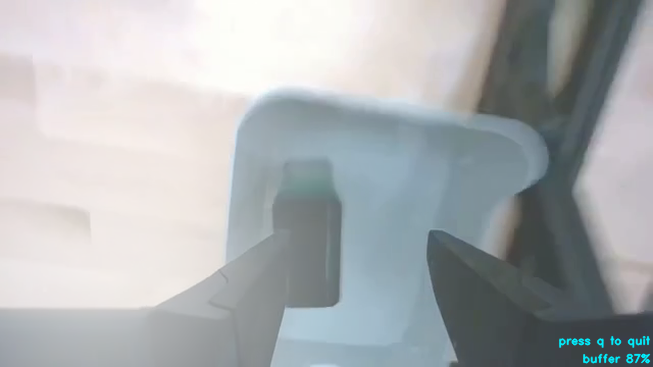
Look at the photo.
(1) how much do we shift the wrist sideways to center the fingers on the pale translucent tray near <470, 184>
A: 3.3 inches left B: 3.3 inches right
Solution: B
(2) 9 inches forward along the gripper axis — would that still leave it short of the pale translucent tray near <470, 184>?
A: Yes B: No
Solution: B
